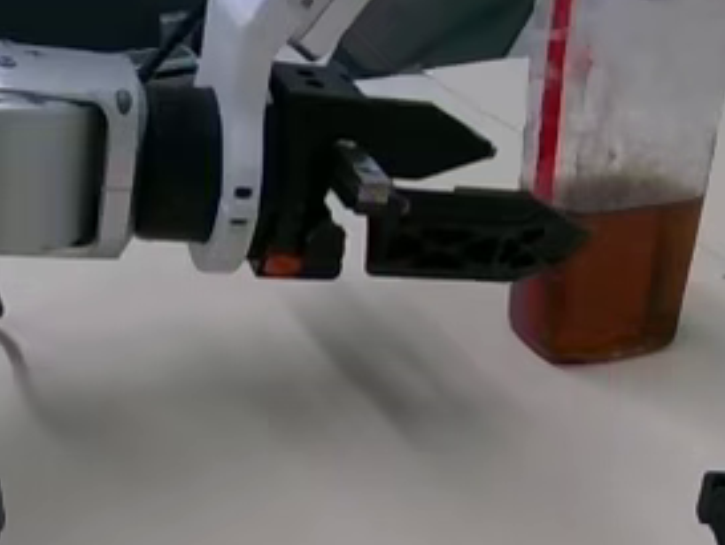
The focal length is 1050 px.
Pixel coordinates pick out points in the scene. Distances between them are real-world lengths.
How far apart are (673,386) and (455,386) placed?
73 millimetres

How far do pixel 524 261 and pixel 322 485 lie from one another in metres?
0.103

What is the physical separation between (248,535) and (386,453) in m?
0.058

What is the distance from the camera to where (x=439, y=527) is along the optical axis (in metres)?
0.292

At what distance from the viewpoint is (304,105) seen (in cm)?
32.7

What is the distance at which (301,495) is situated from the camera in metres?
0.301

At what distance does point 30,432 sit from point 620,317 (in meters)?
0.209

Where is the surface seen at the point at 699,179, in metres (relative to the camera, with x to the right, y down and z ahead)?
(0.114, -0.030, 0.378)

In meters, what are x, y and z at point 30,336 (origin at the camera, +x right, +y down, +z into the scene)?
(-0.127, 0.024, 0.390)

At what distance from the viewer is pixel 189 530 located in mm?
284

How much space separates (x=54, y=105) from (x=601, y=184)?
0.179 m

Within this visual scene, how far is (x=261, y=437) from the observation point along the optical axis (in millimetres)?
329

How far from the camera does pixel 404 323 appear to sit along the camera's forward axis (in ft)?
1.334

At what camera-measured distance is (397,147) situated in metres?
0.356

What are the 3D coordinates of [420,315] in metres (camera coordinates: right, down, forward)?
(0.022, 0.017, 0.412)

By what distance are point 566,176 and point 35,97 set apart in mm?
172

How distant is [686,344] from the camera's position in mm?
394

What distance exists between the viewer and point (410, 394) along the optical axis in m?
0.358
